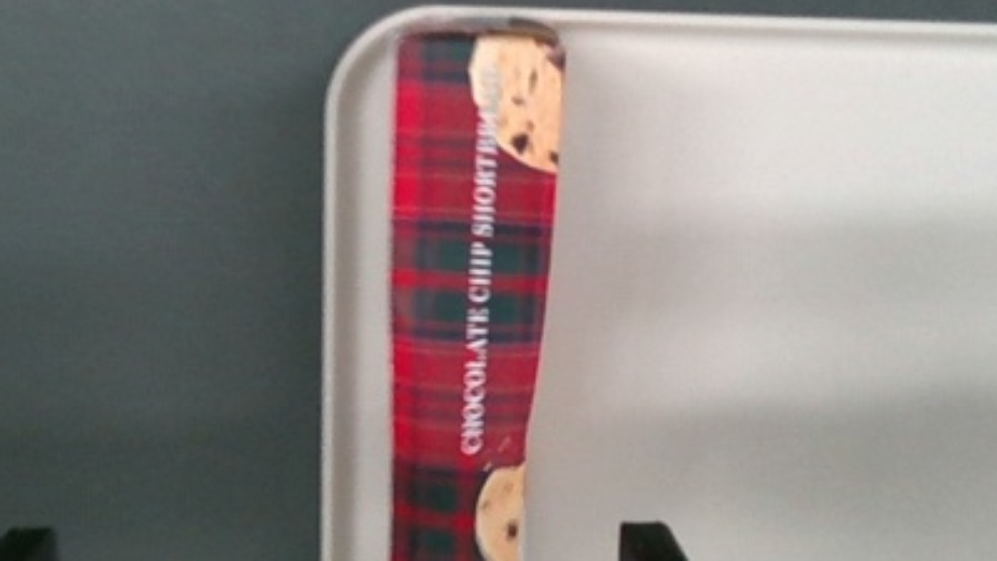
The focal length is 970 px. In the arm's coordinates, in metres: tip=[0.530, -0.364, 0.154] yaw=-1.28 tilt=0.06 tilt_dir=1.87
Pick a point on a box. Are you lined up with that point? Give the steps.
Box: pixel (474, 317)
Spot straight below the gripper: (389, 312)
Error right in the image: about 0.025 m
Error up in the image: about 0.024 m
Image right, in the arm's axes = (cos(yaw), sin(yaw)) = (cos(-1.28), sin(-1.28)) = (0.287, -0.958)
Image up, in the arm's axes = (-sin(yaw), cos(yaw)) = (0.958, 0.287)
Move = error right * image right + error up * image up = 0.025 * (0.287, -0.958) + 0.024 * (0.958, 0.287) = (0.030, -0.017) m
Goal = tip + move = (0.530, -0.364) + (0.030, -0.017) = (0.560, -0.381) m
Length of the move = sqrt(0.030^2 + (-0.017)^2) = 0.034 m
Lined up (within 0.02 m)? 0.034 >= 0.02, so no
